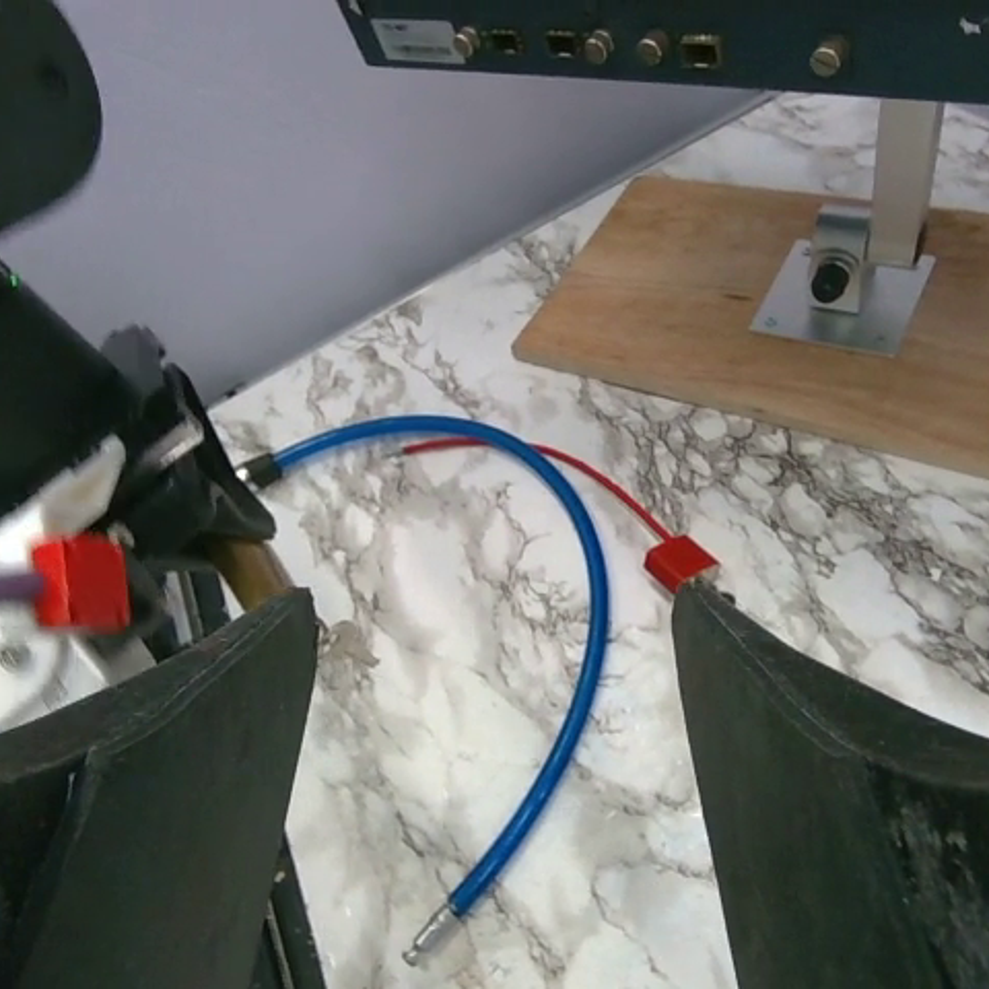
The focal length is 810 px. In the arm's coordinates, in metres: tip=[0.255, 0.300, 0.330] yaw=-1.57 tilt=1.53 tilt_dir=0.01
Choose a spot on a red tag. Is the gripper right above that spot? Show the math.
Red tag: pixel (678, 559)
Where the gripper would land: (683, 924)
Error right in the image ≈ 0.025 m
Error up in the image ≈ 0.189 m
Image right, in the arm's axes = (cos(yaw), sin(yaw)) = (cos(-1.57), sin(-1.57)) = (0.001, -1.000)
Image up, in the arm's axes = (-sin(yaw), cos(yaw)) = (1.000, 0.001)
Move = error right * image right + error up * image up = 0.025 * (0.001, -1.000) + 0.189 * (1.000, 0.001) = (0.189, -0.025) m
Target = tip + move = (0.255, 0.300) + (0.189, -0.025) = (0.444, 0.275) m
Distance to move = sqrt(0.189^2 + (-0.025)^2) = 0.191 m
Lined up (within 0.02 m)? 0.191 >= 0.02, so no
